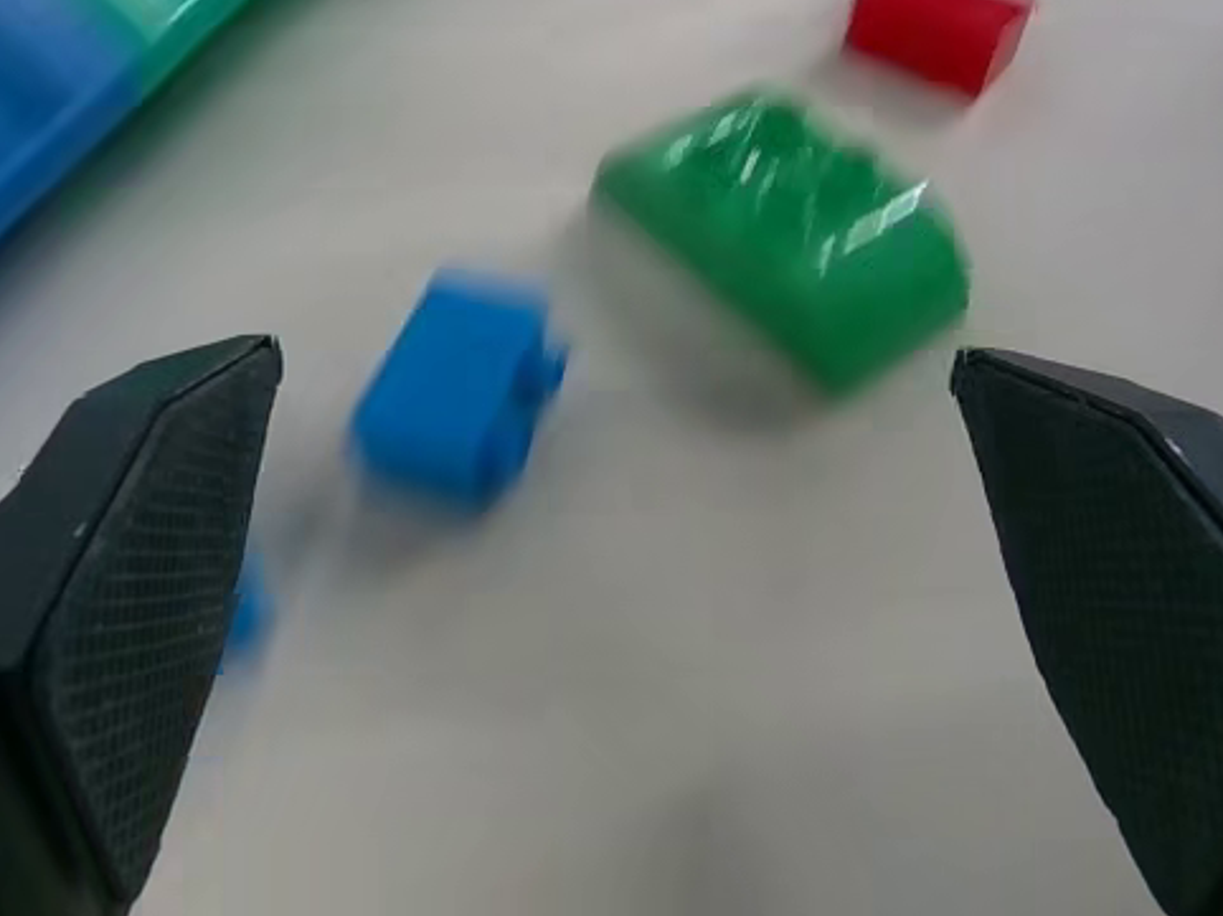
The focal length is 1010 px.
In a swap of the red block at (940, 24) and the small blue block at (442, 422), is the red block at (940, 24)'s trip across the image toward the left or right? left
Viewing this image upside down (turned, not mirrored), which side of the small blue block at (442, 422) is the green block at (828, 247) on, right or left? left
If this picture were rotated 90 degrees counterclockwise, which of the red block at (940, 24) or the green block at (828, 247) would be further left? the red block
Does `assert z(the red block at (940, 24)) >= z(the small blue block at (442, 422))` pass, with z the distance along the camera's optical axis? yes
